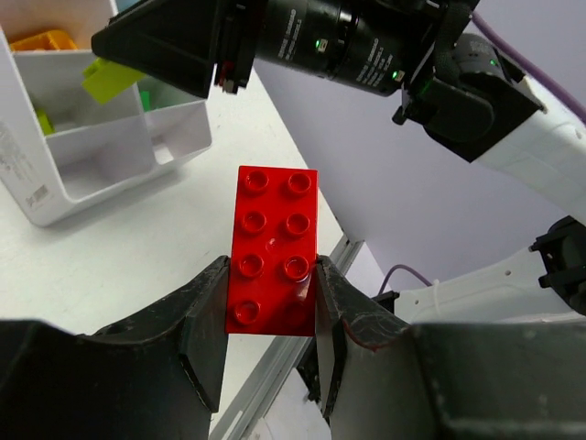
If the white six-compartment container tray at [111, 147] were nudged toward the picture's centre line, which way would it travel, left or right?
=> Right.
Which way should the camera turn, left or right, for the white six-compartment container tray at [111, 147] to leave the frame before whatever is at the centre of the current view does?
=> Right.
